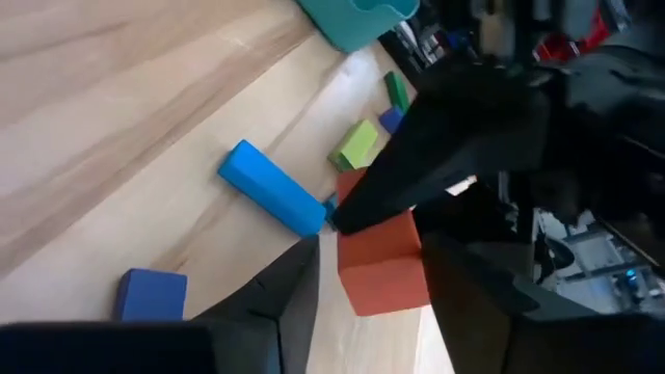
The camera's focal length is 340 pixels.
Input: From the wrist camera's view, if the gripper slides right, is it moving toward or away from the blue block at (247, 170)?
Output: Away from
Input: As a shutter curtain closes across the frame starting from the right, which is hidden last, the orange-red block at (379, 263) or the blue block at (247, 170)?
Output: The blue block
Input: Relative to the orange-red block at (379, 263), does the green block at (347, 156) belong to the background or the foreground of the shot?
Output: The background
